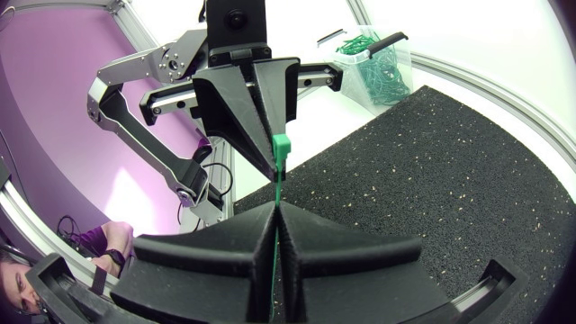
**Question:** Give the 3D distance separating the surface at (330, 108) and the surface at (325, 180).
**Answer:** About 11.1 in

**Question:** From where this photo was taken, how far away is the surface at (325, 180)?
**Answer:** About 15.7 in

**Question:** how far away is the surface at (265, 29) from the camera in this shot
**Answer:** About 5.5 in

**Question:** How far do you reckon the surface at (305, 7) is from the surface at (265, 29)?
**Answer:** About 25.6 in

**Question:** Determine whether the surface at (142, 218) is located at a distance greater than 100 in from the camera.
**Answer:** No

